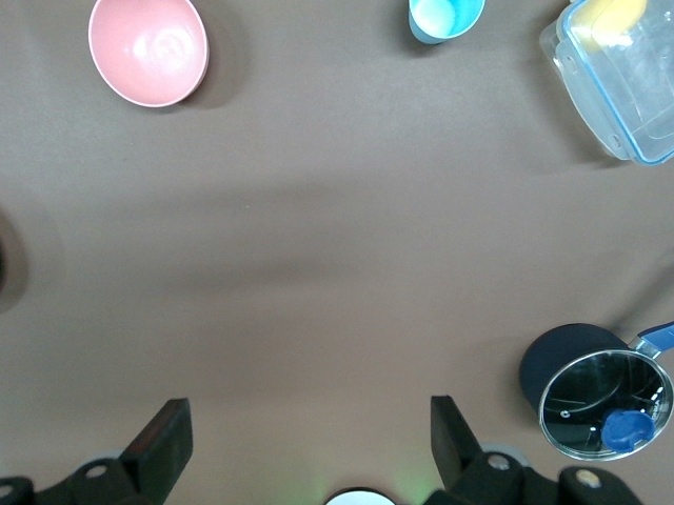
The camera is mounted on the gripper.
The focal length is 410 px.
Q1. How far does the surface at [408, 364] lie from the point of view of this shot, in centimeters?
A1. 62.5 centimeters

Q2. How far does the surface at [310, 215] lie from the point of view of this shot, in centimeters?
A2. 56.9 centimeters

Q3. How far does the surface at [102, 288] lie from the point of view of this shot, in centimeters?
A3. 61.4 centimeters

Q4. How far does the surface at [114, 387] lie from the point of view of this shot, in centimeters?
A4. 66.1 centimeters

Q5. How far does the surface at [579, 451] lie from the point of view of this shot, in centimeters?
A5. 56.3 centimeters

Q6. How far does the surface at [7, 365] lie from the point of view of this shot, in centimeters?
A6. 65.7 centimeters

